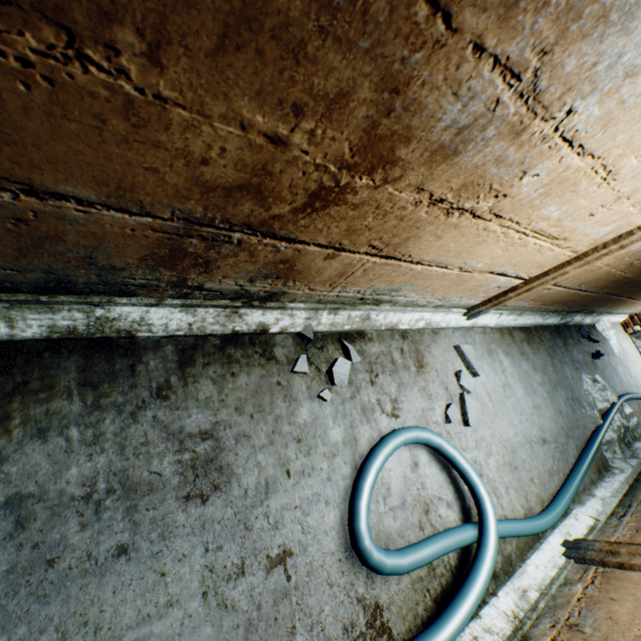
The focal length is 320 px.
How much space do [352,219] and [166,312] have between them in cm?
79

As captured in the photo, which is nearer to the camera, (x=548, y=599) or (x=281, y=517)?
(x=281, y=517)

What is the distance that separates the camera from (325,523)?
4.50 ft

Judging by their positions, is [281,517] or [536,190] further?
[281,517]

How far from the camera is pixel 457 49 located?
0.61 meters

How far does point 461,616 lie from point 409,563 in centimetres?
31

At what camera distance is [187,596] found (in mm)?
1029

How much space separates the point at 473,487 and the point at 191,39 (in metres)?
2.15

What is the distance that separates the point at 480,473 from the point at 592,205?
1.64 metres

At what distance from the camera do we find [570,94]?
2.54ft

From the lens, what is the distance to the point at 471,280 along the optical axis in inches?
74.4

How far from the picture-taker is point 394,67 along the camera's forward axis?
61 centimetres

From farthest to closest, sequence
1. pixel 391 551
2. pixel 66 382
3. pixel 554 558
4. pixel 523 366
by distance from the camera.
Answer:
pixel 523 366 → pixel 554 558 → pixel 391 551 → pixel 66 382

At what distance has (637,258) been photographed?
2355mm

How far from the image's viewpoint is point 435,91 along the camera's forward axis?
2.23 feet

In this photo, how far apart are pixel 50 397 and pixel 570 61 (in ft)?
5.46

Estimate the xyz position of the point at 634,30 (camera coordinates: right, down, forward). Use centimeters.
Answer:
(65, -60, 66)

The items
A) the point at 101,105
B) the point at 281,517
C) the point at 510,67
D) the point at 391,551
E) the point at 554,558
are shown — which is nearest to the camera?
the point at 101,105

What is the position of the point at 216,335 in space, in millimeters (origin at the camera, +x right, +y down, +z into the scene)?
(-461, 65, 1425)

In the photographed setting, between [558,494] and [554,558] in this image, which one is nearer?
[554,558]

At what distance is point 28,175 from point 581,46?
1.15 meters

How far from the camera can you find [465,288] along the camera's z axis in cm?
201

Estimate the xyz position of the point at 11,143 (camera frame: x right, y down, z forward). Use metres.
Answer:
(-0.55, -0.31, 0.57)
